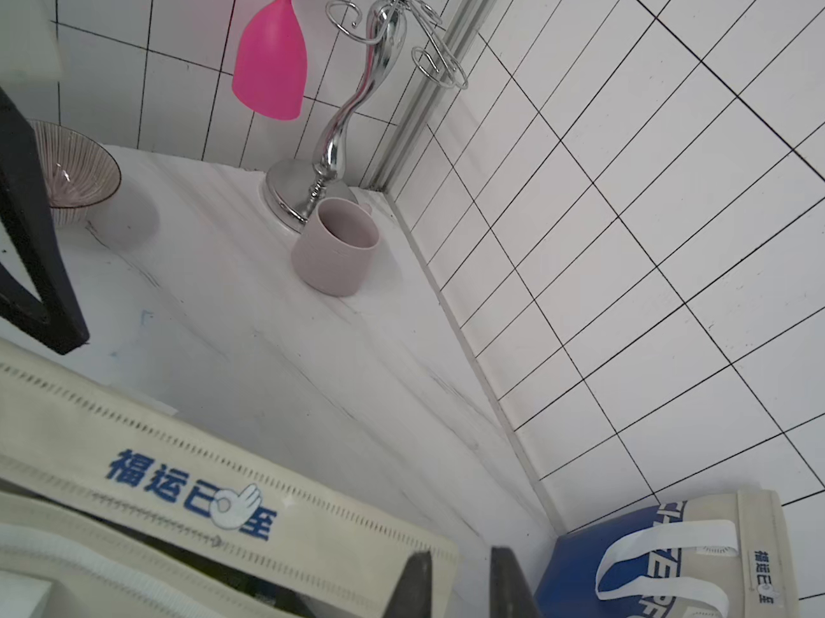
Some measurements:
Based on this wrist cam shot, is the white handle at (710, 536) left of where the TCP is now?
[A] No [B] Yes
A
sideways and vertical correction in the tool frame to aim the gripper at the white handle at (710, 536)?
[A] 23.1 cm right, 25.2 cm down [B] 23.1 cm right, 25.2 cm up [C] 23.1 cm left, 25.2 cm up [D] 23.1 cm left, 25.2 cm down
A
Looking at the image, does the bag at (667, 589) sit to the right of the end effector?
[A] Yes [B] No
A
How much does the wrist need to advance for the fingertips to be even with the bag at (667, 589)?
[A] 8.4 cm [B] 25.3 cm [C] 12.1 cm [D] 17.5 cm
D
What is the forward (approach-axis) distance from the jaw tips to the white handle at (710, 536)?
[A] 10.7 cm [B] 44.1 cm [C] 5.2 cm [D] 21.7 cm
D
